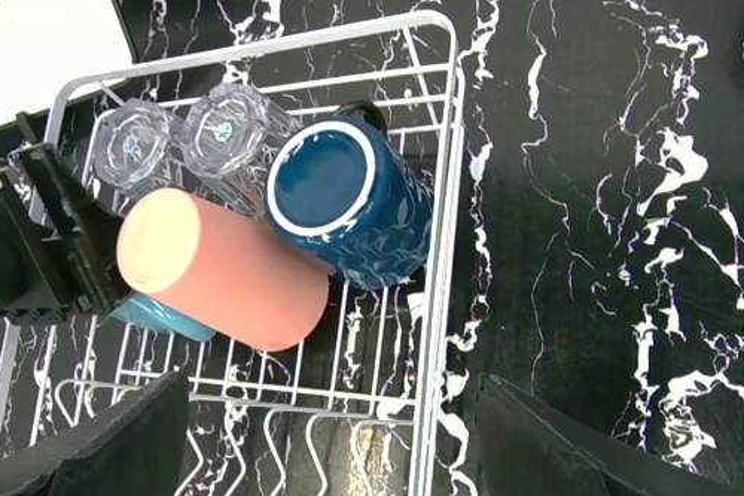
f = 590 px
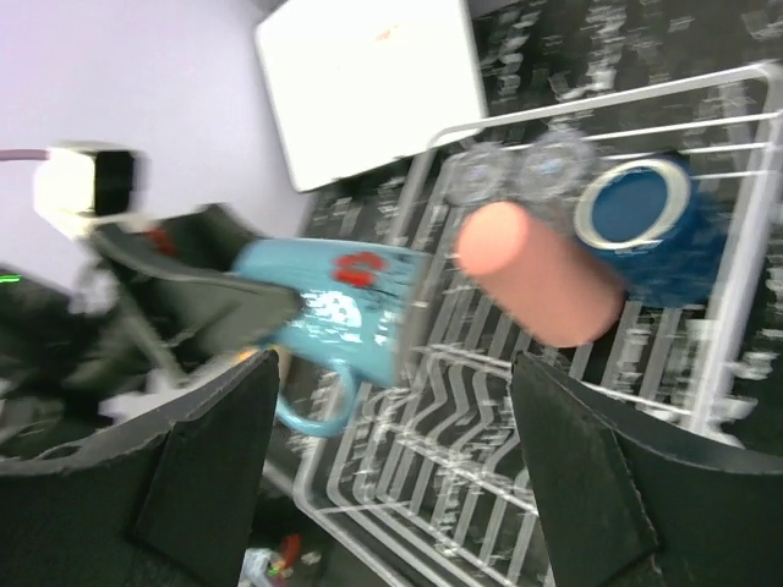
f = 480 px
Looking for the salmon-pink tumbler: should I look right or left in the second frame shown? Right.
